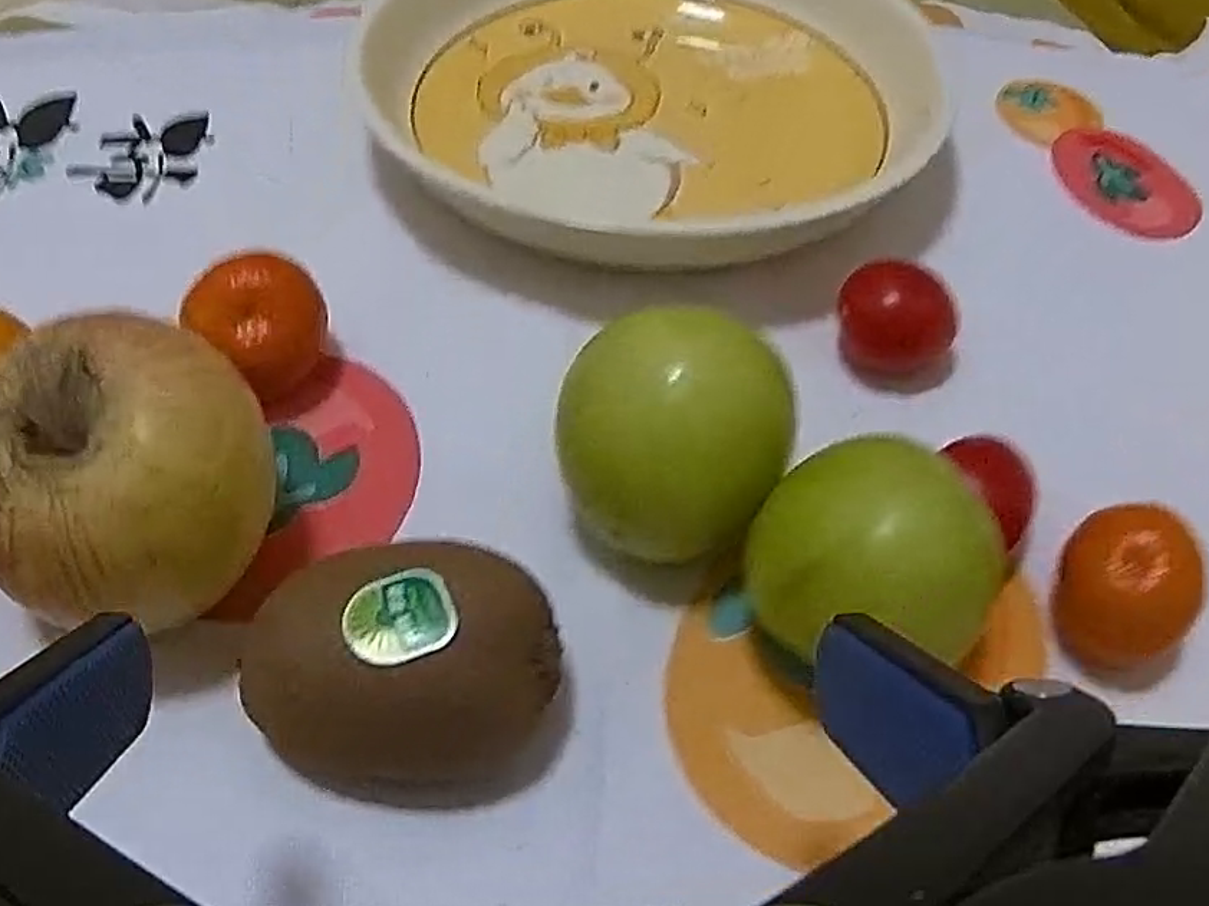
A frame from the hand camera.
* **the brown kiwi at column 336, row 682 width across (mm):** 63
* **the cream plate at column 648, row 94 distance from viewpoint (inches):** 14.0
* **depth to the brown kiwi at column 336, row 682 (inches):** 7.5
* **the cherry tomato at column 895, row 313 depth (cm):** 26.0
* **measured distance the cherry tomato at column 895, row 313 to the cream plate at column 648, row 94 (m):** 0.134
